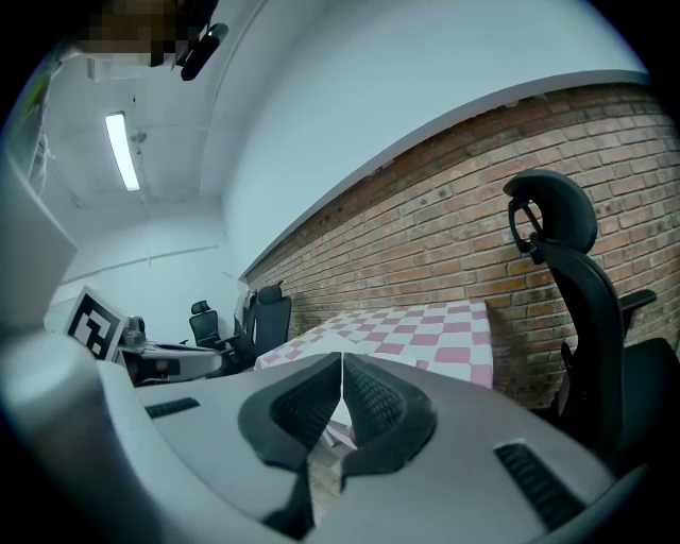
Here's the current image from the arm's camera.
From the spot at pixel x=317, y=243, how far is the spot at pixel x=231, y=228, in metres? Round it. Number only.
2.13
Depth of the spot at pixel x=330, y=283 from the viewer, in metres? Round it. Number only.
1.10
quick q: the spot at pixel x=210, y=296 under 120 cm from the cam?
no
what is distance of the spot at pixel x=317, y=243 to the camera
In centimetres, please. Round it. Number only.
112
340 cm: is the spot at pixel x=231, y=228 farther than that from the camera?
no
